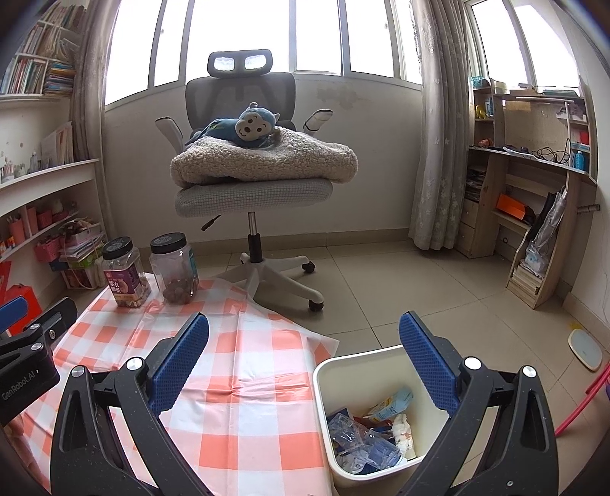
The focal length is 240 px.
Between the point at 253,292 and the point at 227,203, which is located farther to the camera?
the point at 253,292

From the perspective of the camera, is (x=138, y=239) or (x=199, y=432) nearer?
(x=199, y=432)

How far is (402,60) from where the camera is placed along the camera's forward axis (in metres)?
1.101

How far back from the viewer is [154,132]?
105.2cm

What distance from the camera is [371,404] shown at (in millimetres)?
429

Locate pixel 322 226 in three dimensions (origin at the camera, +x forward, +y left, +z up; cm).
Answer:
(145.6, -10.7, 14.3)

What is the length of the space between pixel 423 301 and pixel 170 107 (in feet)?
5.494

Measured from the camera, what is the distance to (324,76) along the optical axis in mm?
1095

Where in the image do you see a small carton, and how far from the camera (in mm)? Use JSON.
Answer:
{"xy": [393, 405], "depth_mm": 364}

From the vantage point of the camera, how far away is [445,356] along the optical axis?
0.072 metres

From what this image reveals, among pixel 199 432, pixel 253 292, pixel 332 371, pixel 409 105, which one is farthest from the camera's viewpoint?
pixel 409 105

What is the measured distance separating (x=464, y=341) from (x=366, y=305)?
0.435 metres

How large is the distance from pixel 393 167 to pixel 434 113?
1.519 ft

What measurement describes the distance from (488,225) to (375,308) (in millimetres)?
1036

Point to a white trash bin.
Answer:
(324,385)

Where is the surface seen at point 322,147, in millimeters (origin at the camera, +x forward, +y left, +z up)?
(633, -51, 293)

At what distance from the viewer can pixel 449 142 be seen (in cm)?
103.5

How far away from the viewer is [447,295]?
0.938 m

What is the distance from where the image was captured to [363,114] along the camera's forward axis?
1.213 meters
